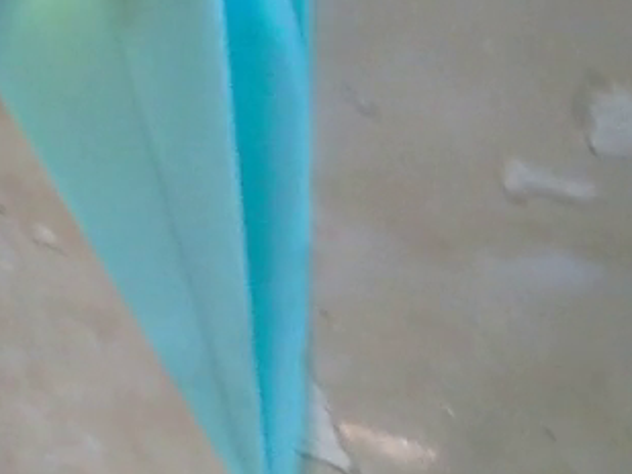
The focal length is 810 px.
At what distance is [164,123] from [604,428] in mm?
76

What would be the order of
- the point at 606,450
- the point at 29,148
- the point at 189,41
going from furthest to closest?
the point at 29,148 → the point at 189,41 → the point at 606,450

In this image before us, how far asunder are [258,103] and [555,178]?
0.042 meters

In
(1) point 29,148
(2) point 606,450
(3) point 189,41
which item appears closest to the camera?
(2) point 606,450

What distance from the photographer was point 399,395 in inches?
4.20

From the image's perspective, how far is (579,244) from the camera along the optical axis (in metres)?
0.092

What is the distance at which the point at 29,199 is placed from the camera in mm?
149

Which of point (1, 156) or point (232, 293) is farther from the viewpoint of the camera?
point (1, 156)

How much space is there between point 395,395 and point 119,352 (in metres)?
0.055

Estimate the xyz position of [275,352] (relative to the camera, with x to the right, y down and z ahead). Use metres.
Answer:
(-0.006, 0.017, 0.117)

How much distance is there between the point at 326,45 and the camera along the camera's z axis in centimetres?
10.8

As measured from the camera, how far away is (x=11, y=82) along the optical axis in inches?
5.84

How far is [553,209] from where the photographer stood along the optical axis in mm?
93

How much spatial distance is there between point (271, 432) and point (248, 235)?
0.097ft

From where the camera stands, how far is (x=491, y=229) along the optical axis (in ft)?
0.320

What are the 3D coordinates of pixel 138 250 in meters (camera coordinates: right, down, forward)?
(-0.030, 0.002, 0.133)

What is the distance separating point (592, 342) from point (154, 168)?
7.0cm

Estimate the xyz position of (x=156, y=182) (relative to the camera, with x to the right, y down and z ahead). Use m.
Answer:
(-0.026, -0.009, 0.129)

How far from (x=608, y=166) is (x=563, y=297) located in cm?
1.5

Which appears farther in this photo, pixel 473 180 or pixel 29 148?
pixel 29 148

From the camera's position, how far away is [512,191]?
0.096m

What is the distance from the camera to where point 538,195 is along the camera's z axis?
9.4 cm

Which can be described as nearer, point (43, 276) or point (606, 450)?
point (606, 450)
